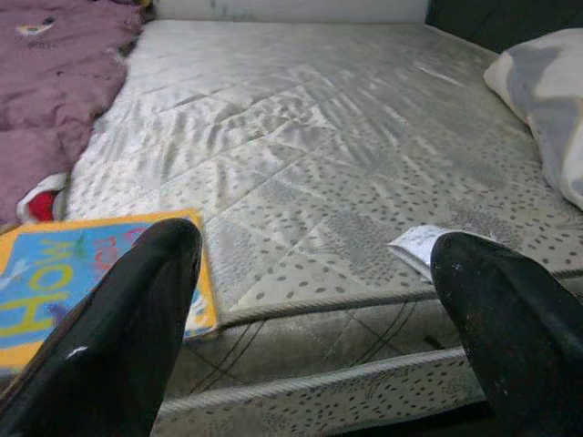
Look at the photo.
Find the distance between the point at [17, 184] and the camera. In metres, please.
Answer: 0.40 m
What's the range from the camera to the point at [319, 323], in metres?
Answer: 0.32 m
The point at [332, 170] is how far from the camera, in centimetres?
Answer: 51 cm
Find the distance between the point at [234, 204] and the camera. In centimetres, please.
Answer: 43 cm
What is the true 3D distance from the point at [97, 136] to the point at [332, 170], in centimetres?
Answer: 36 cm
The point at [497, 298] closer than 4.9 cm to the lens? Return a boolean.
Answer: False
